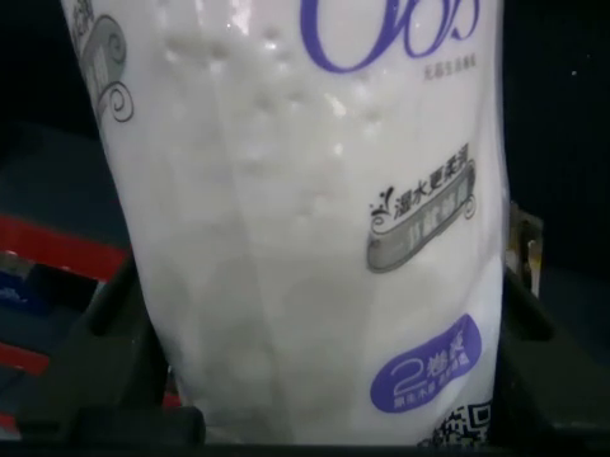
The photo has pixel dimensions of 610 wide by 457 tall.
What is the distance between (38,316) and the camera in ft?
2.38

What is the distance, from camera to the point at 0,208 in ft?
1.27

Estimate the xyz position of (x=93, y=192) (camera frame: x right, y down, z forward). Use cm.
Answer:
(-22.4, -3.8, 42.1)

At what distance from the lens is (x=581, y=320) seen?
45.9 cm

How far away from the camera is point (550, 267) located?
50.4 centimetres

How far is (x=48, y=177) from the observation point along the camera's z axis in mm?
422

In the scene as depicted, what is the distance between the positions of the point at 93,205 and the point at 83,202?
0.035 feet

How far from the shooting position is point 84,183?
42.5cm

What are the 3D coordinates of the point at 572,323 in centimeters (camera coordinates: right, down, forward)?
(27.6, 9.9, 45.5)

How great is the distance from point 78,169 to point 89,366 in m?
0.43

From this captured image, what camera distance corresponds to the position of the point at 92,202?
0.41 meters

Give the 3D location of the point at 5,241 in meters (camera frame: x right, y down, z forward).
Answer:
(-0.303, 0.014, 0.394)

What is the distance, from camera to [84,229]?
0.39 metres

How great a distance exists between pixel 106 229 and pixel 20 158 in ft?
0.46

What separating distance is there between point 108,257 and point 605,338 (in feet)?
1.68

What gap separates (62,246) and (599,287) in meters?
0.58

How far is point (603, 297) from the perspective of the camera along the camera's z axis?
488mm
